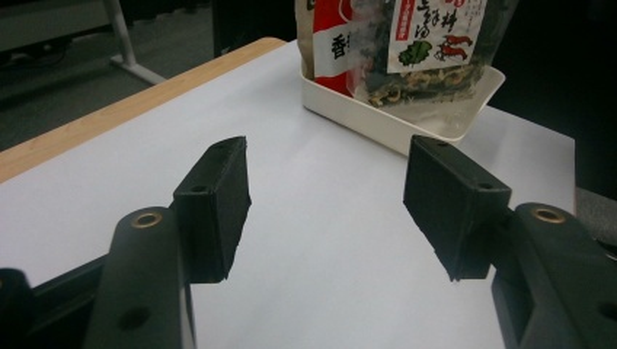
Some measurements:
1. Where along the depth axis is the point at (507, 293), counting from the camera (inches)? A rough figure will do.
approx. 3 in
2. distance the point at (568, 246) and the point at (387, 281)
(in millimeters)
approx. 231 mm
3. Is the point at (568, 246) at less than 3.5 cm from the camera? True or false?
false
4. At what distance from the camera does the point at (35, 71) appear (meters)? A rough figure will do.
approx. 1.62 m
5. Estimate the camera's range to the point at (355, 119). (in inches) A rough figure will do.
approx. 16 in
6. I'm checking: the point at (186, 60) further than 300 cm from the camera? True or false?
false
